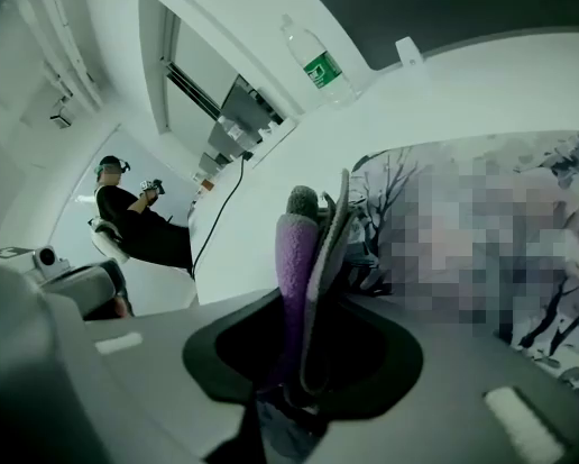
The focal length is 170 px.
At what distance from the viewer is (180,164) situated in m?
2.13

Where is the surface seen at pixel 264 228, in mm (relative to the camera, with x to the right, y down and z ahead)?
(-38, -5, 258)

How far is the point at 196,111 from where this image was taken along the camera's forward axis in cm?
120.2

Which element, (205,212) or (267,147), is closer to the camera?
(267,147)

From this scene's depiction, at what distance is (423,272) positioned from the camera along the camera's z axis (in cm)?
8.3

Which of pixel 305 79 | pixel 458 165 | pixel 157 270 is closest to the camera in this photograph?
pixel 458 165

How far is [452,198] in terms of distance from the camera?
8.3 cm

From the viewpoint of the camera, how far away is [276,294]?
0.09 m

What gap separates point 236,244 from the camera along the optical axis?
305 mm

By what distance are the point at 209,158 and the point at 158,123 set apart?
3.536 feet

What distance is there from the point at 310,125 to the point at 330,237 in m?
0.40

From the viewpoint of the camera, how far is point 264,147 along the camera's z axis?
527mm

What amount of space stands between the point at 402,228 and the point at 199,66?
4.693ft

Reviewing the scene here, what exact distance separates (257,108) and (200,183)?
0.88 metres

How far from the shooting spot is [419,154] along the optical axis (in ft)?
0.38

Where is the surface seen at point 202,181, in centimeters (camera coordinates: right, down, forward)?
(-68.5, -37.5, 122.2)

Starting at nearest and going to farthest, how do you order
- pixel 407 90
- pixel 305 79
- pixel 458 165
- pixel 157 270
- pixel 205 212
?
pixel 458 165
pixel 407 90
pixel 305 79
pixel 205 212
pixel 157 270

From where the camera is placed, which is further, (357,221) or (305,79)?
(305,79)

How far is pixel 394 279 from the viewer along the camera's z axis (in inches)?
3.74

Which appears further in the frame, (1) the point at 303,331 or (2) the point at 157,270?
(2) the point at 157,270

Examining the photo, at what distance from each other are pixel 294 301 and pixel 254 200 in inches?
11.82

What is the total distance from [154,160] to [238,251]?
269.0 centimetres

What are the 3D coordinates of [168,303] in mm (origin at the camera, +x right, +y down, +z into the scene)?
(-1848, 1140, 2313)
